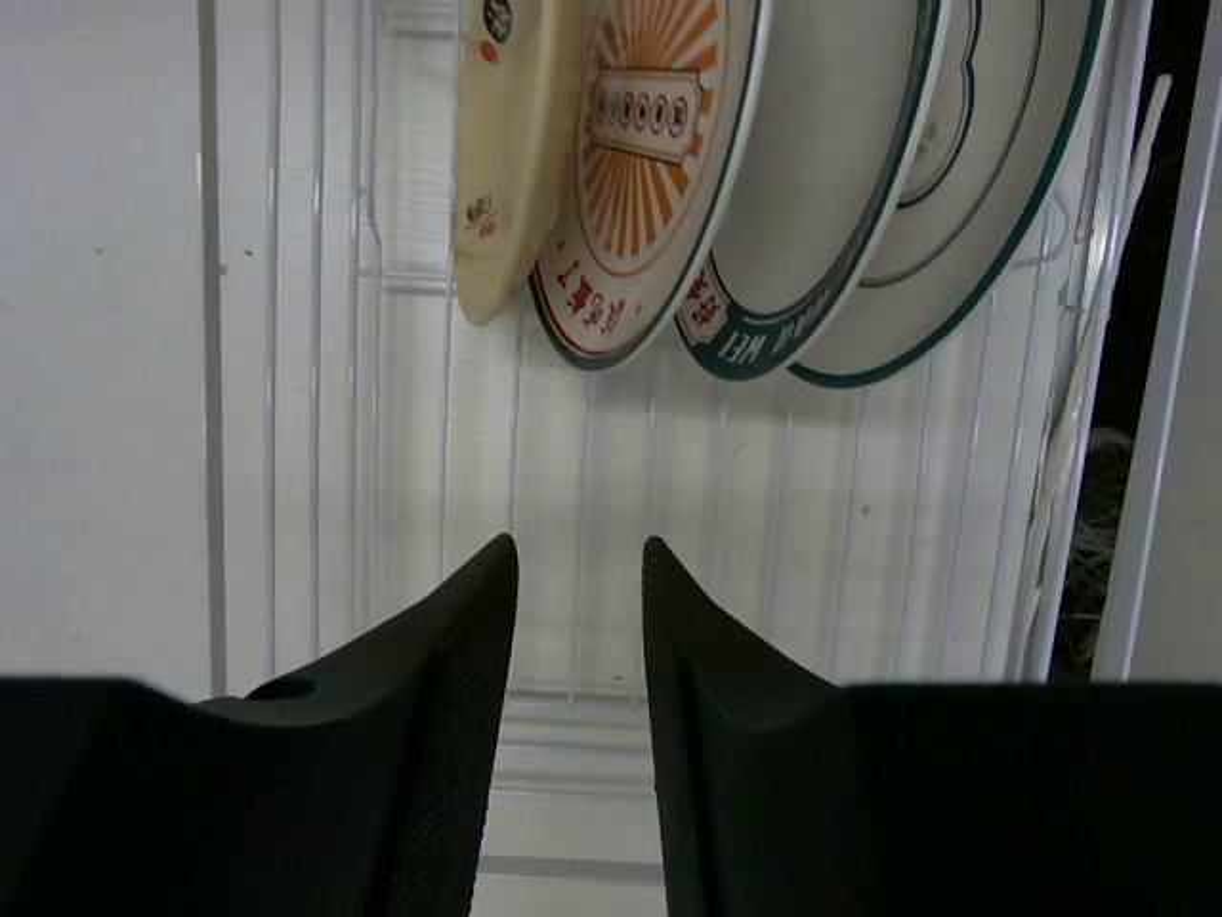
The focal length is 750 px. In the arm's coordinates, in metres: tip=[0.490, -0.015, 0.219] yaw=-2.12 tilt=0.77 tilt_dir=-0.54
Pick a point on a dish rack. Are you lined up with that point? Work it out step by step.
Dish rack: at (396, 434)
Spot straight below the gripper: (604, 455)
Error right in the image ≈ -0.098 m
Error up in the image ≈ 0.008 m
Image right, in the arm's axes = (cos(yaw), sin(yaw)) = (cos(-2.12), sin(-2.12)) = (-0.522, -0.853)
Image up, in the arm's axes = (-sin(yaw), cos(yaw)) = (0.853, -0.522)
Move = error right * image right + error up * image up = -0.098 * (-0.522, -0.853) + 0.008 * (0.853, -0.522) = (0.058, 0.079) m
Target = tip + move = (0.490, -0.015) + (0.058, 0.079) = (0.548, 0.064) m
Distance to move = sqrt(0.058^2 + 0.079^2) = 0.098 m
Lined up (within 0.02 m)? 0.098 >= 0.02, so no
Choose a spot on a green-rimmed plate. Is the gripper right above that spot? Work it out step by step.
Green-rimmed plate: at (1020, 56)
Spot straight below the gripper: (604, 455)
Error right in the image ≈ 0.111 m
Error up in the image ≈ 0.118 m
Image right, in the arm's axes = (cos(yaw), sin(yaw)) = (cos(-2.12), sin(-2.12)) = (-0.522, -0.853)
Image up, in the arm's axes = (-sin(yaw), cos(yaw)) = (0.853, -0.522)
Move = error right * image right + error up * image up = 0.111 * (-0.522, -0.853) + 0.118 * (0.853, -0.522) = (0.043, -0.156) m
Target = tip + move = (0.490, -0.015) + (0.043, -0.156) = (0.533, -0.171) m
Distance to move = sqrt(0.043^2 + (-0.156)^2) = 0.162 m
Lined up (within 0.02 m)? 0.162 >= 0.02, so no
